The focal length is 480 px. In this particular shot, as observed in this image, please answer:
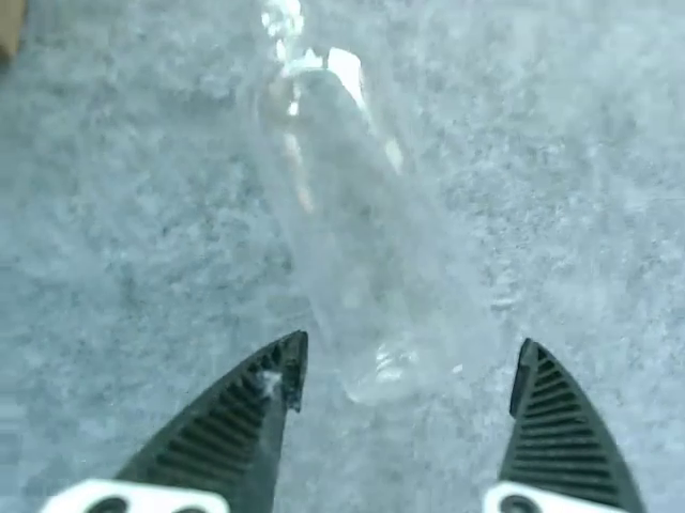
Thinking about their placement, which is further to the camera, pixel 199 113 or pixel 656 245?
pixel 656 245

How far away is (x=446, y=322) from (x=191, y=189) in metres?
0.09

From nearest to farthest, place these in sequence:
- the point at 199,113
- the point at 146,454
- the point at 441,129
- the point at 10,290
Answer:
the point at 146,454
the point at 10,290
the point at 199,113
the point at 441,129

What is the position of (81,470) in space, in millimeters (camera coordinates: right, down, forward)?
(-66, 52, 117)

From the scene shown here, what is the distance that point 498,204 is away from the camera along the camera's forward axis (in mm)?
162

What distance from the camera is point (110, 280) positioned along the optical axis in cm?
12.5

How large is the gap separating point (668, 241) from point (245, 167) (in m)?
0.15

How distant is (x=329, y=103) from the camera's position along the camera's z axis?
0.15 metres

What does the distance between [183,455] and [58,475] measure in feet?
0.18

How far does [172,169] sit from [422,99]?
82 millimetres

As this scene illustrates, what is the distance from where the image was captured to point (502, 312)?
0.513 ft

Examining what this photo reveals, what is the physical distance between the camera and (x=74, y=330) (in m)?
0.12

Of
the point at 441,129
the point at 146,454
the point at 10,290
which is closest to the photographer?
the point at 146,454

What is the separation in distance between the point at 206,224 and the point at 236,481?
0.07 meters

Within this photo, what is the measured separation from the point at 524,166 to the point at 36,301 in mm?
152

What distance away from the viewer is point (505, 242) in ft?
0.53

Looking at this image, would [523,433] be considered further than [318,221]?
No

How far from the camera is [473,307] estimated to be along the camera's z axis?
154 mm

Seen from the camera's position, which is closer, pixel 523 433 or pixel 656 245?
pixel 523 433

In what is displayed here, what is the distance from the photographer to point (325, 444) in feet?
0.44

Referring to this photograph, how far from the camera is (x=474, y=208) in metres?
0.16

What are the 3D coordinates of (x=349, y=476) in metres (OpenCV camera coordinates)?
(-0.001, 0.061, 0.135)

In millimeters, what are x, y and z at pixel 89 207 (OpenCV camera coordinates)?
(-69, -13, 126)
